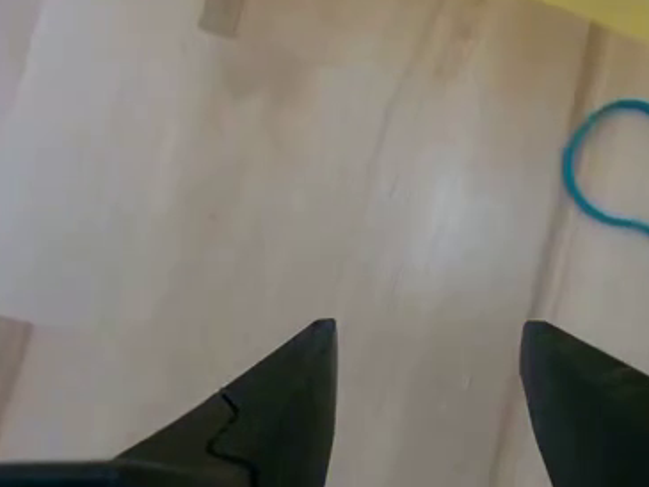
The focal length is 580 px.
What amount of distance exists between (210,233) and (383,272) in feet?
0.170

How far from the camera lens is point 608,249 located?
0.169m

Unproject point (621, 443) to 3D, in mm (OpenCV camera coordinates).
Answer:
(37, 25, 68)

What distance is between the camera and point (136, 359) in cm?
17.2

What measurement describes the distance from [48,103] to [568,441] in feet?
0.533

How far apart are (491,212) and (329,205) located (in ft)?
0.160

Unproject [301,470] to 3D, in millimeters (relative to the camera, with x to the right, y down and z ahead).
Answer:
(-3, 30, 77)

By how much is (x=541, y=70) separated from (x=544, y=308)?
0.240ft

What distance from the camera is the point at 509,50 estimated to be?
0.171m

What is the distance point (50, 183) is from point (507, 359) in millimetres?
144

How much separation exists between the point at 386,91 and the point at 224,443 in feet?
0.431

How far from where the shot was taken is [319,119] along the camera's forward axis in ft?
0.564

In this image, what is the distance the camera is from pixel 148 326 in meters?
0.172

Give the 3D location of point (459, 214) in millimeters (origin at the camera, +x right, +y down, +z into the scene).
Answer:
(41, -9, 171)

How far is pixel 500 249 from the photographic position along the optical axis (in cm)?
17.0

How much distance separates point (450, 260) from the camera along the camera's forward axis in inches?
6.71

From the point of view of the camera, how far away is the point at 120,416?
6.75 inches

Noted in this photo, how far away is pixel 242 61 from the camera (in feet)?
0.567
